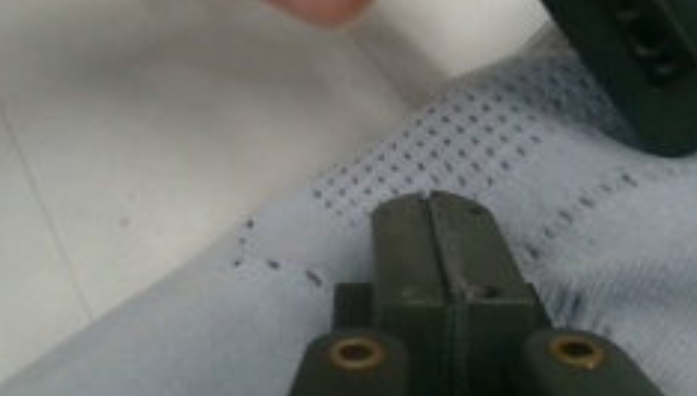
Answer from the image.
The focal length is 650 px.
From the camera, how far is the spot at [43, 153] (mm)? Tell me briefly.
The camera is 170 millimetres from the spot at [43, 153].
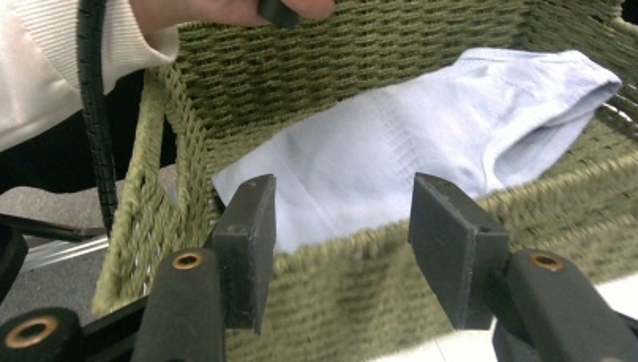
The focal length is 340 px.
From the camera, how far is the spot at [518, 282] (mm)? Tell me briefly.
The camera is 65 millimetres from the spot at [518, 282].
